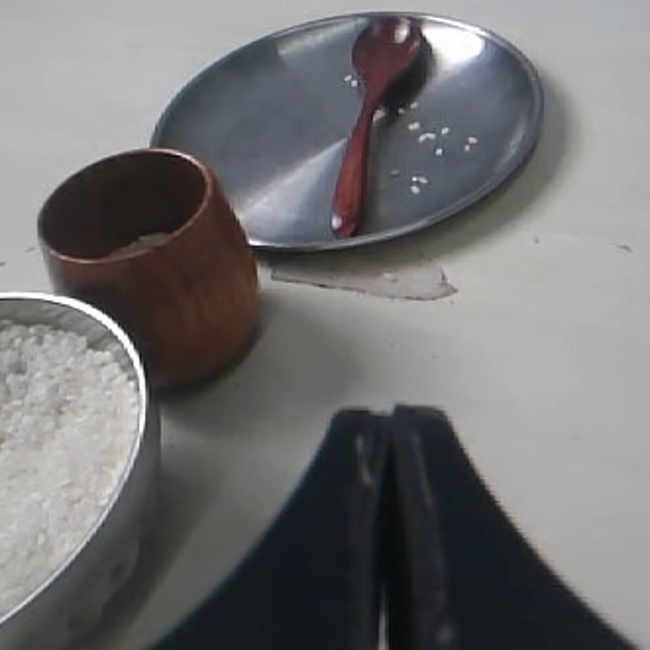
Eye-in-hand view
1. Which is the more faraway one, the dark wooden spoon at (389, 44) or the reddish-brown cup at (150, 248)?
The dark wooden spoon
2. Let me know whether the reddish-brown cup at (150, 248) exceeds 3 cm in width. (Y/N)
Y
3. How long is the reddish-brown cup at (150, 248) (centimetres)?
About 9.2 cm
